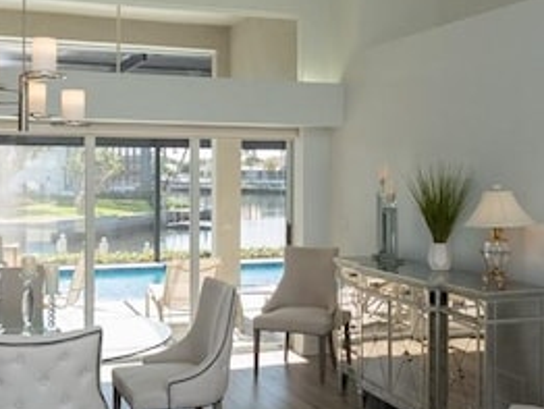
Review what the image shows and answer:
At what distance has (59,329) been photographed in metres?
4.45

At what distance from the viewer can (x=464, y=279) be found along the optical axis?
5025 millimetres

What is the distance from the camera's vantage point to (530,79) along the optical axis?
15.6ft

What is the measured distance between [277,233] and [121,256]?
141 centimetres

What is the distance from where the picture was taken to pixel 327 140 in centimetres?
774

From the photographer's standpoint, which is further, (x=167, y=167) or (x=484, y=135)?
(x=167, y=167)

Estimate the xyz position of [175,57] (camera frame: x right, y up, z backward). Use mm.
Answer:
(-767, 1190, -7244)

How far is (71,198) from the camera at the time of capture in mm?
7313

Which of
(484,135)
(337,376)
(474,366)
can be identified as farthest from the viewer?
(337,376)

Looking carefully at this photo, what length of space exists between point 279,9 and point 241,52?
0.49 meters

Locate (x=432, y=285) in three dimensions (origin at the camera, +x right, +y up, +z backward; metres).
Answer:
(0.92, -0.46, -4.83)

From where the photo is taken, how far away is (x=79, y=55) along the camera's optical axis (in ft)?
23.2

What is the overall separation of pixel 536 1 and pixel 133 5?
3.53 meters

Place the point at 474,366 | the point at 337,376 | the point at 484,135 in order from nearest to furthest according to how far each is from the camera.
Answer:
the point at 474,366, the point at 484,135, the point at 337,376

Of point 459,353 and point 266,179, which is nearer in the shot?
point 459,353

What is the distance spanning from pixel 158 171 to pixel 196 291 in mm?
1094

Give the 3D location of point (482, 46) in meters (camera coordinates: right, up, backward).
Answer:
(1.30, 0.97, -5.26)

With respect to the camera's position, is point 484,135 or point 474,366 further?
point 484,135

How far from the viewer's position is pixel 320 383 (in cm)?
661

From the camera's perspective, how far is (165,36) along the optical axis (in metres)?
7.28

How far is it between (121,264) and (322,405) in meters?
2.39

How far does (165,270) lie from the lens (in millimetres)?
7584

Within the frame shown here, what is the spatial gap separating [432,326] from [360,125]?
261 centimetres
